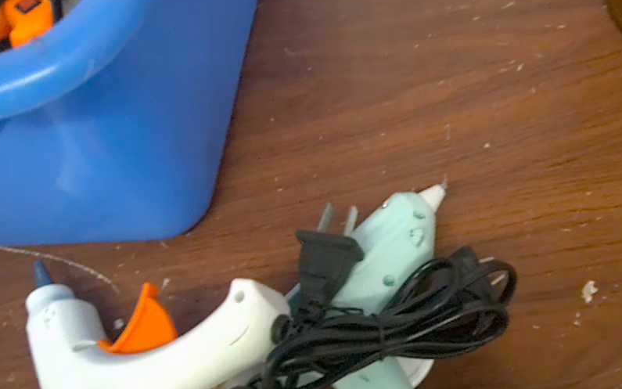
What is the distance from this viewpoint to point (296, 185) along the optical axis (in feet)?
0.975

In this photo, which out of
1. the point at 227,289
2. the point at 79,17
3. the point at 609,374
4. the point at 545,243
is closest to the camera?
the point at 79,17

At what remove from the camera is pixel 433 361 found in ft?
0.733

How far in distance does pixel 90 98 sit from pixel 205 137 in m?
0.084

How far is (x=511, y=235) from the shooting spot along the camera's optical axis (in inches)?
9.83

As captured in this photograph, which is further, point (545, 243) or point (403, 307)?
point (545, 243)

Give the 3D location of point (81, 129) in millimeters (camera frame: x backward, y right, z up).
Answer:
(-210, -81, 20)

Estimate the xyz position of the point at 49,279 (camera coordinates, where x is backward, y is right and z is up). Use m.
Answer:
(-0.285, -0.130, -0.043)

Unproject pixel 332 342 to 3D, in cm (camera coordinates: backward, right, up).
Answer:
(-19.0, 0.9, -5.2)

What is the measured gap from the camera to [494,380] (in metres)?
0.212

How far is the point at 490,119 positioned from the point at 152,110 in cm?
17.7

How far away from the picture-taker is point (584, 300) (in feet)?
0.730

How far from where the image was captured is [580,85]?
29.5 centimetres

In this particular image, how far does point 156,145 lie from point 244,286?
7.0 centimetres

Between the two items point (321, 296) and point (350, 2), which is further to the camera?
point (350, 2)

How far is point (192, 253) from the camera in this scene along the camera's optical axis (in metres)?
0.287

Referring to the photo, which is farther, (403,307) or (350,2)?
(350,2)

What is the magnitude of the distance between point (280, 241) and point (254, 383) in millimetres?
89

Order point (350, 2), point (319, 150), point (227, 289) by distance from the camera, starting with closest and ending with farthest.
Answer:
1. point (227, 289)
2. point (319, 150)
3. point (350, 2)

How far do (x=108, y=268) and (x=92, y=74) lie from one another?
144mm

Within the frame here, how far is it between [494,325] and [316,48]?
21.5cm

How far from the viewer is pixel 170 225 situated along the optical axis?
274 mm

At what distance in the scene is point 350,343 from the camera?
191mm
